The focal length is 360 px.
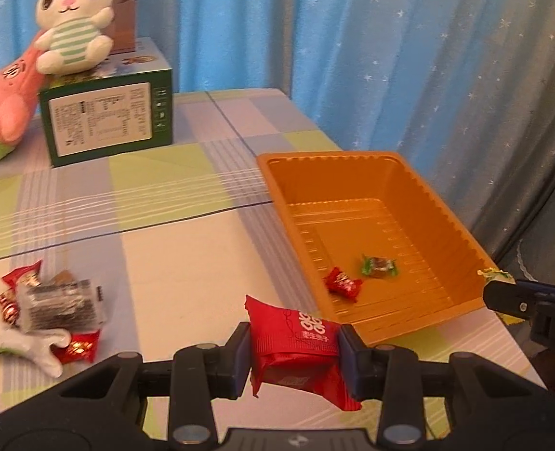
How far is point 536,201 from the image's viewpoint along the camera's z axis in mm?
1115

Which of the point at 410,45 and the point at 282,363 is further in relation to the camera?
the point at 410,45

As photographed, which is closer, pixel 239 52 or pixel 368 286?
pixel 368 286

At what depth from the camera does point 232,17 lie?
764 mm

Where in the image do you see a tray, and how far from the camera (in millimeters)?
(460,238), 385 millimeters

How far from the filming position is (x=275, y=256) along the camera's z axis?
1.354ft

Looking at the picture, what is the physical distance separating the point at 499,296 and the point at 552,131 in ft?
3.857

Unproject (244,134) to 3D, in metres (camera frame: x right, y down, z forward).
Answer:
(-0.059, -0.160, 0.617)

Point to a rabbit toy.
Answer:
(73, 28)

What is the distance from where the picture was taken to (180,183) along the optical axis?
0.488 metres

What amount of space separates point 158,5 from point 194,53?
0.602ft

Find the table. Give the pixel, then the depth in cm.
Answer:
(191, 253), 39.9 cm

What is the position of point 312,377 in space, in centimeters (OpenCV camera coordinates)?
(1.4, 6.1, 13.6)

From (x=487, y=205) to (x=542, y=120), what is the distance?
380mm

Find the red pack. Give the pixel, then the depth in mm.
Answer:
(295, 349), 131 mm

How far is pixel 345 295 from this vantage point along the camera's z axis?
37.1 centimetres

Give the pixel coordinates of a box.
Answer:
(107, 125)

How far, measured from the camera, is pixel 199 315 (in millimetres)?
341

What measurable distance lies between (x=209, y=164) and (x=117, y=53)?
0.276m

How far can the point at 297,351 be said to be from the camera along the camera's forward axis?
5.14 inches

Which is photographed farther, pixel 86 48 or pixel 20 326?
pixel 86 48

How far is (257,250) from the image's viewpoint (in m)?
0.416
